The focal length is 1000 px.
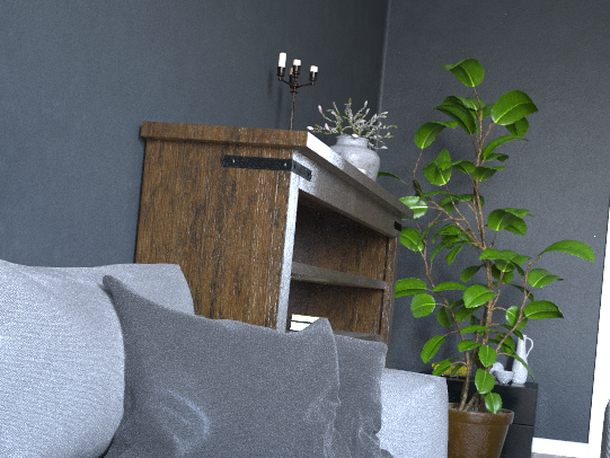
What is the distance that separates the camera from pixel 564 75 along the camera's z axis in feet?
18.4

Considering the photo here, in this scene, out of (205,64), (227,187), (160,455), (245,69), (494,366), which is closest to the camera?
(160,455)

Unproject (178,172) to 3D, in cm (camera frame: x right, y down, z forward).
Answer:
(-33, -15, 269)

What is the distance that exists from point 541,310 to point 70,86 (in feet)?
8.82

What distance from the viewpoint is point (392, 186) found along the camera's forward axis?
580 cm

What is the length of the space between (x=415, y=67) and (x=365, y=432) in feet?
13.2

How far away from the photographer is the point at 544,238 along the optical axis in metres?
5.56

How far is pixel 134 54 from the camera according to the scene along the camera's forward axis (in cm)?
266

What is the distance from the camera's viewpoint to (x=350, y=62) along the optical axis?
5083mm

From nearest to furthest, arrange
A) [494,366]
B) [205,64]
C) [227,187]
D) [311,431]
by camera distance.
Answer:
[311,431] → [227,187] → [205,64] → [494,366]

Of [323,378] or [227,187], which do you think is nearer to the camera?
[323,378]

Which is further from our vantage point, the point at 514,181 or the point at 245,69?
the point at 514,181

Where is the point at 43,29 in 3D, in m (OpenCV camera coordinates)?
(-0.56, -0.42, 2.21)

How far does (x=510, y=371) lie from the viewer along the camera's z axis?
5255 mm

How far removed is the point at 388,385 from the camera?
224cm

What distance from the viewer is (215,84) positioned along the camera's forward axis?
3253 mm

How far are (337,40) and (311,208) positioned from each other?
3.06ft

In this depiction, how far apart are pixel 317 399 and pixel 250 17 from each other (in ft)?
6.57

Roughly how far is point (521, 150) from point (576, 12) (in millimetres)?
829

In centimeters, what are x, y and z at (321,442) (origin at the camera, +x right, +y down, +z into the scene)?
(3, 39, 182)

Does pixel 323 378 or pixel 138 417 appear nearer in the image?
pixel 138 417

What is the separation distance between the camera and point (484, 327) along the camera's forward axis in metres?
4.36

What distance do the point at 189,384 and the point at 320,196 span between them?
1313 mm
